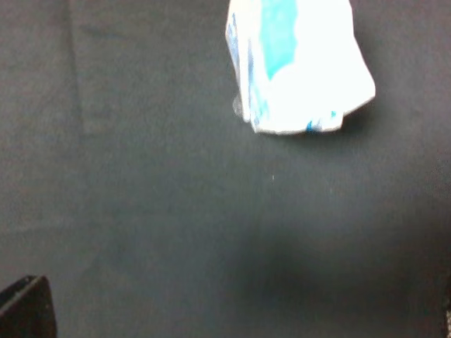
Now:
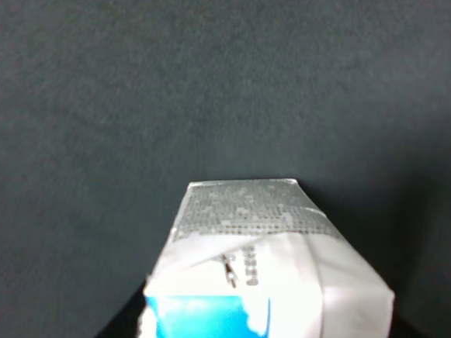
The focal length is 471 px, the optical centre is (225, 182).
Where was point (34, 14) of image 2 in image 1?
out of view
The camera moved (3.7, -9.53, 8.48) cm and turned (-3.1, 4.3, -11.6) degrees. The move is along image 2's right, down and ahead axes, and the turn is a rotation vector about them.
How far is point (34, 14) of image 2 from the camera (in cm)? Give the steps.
In image 1: out of view, so can't triangulate
Depth by eye ≈ 18.8 cm
